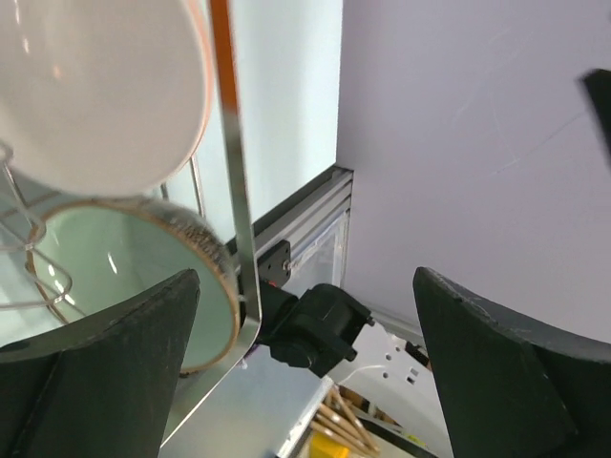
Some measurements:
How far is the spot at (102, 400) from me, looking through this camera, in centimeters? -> 8.2
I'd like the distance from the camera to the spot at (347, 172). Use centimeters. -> 64.6
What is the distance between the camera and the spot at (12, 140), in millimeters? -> 161
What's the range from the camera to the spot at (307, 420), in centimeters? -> 86.5
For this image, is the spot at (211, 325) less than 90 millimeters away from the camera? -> No.
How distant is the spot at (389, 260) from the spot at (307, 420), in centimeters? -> 44.7
